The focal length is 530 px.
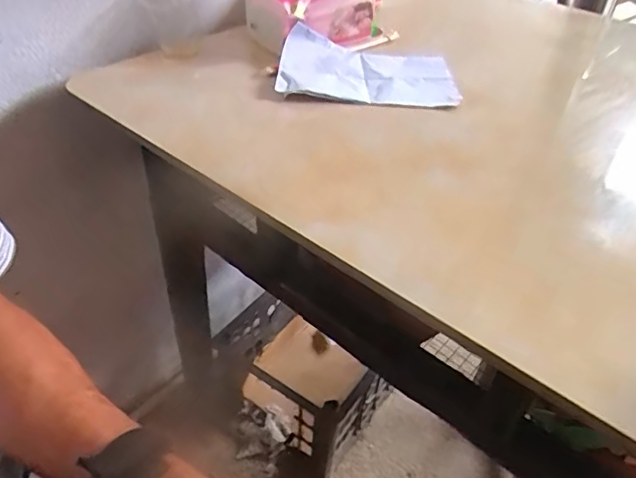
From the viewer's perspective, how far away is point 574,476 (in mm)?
450

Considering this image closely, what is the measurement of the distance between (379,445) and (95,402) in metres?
0.776

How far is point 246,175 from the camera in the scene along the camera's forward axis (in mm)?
467

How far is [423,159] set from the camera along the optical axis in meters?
0.534

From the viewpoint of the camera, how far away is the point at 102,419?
0.346 meters

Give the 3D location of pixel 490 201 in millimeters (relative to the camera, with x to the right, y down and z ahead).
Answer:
(155, -34, 475)

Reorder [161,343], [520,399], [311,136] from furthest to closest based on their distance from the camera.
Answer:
1. [161,343]
2. [311,136]
3. [520,399]

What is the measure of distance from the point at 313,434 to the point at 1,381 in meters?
0.644

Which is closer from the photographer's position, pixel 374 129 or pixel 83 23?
pixel 374 129

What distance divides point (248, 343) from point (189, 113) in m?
0.612

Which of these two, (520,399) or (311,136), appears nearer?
(520,399)

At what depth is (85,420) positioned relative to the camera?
343mm

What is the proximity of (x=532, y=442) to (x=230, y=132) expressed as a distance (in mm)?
403

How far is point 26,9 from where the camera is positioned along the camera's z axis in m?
0.565

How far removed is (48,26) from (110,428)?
18.39 inches

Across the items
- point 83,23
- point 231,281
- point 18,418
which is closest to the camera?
point 18,418

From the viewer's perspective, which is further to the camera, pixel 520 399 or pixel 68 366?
pixel 520 399

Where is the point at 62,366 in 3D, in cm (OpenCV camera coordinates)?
(-17.9, 8.9, 37.0)

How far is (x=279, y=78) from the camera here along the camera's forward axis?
60.7cm

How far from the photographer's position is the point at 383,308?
0.577 metres

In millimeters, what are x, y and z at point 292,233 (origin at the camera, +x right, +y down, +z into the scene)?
(-20, -4, 419)

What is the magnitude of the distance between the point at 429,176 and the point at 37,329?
360mm

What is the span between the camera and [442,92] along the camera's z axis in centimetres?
61.9
